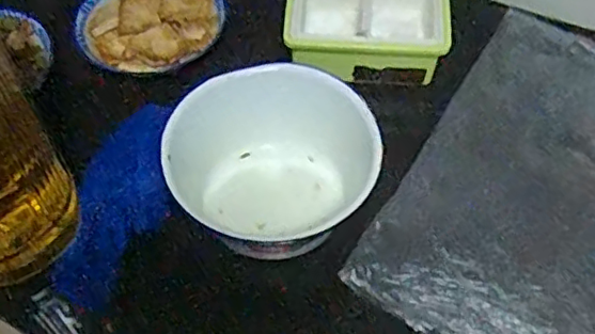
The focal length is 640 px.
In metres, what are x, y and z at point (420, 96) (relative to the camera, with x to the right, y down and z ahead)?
(0.131, -0.077, 0.710)

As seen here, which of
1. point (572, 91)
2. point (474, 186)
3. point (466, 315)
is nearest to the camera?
point (466, 315)

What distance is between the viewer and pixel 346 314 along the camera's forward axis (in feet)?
1.876

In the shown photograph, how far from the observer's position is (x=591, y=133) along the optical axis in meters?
0.677

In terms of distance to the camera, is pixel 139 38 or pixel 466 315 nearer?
pixel 466 315

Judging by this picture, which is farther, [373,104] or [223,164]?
[373,104]

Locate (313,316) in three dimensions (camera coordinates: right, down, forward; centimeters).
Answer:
(1.3, 13.4, 58.2)

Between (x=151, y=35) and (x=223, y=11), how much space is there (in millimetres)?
95

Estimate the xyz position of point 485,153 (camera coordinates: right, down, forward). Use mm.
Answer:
(184, -14, 654)

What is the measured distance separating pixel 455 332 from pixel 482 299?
0.039 meters

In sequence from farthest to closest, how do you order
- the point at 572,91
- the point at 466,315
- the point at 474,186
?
1. the point at 572,91
2. the point at 474,186
3. the point at 466,315

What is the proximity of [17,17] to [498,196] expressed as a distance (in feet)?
1.878

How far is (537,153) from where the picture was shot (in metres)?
0.660

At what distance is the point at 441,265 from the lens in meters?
0.591

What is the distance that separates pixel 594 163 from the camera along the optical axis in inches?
25.86

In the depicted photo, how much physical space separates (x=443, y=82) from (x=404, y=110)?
5.2 cm

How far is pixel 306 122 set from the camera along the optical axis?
0.639m

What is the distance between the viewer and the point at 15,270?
570mm

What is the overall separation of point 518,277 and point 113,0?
53.5 cm

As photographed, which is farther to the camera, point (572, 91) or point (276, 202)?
point (572, 91)

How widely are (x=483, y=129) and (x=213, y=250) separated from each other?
298 mm

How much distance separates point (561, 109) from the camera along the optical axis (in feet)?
2.265

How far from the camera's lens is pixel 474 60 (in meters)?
0.716
